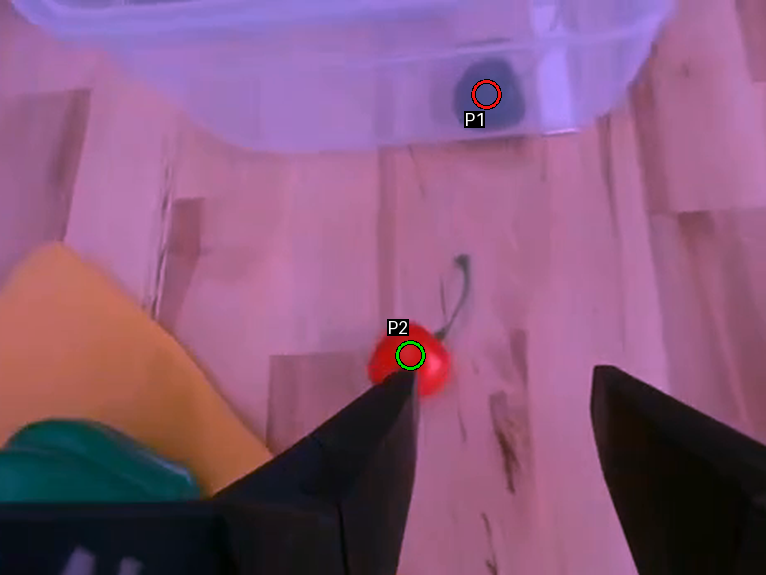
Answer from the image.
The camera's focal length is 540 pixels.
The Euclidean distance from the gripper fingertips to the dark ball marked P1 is 3.9 in.
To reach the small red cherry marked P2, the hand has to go left.
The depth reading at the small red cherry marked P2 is 6.3 in.
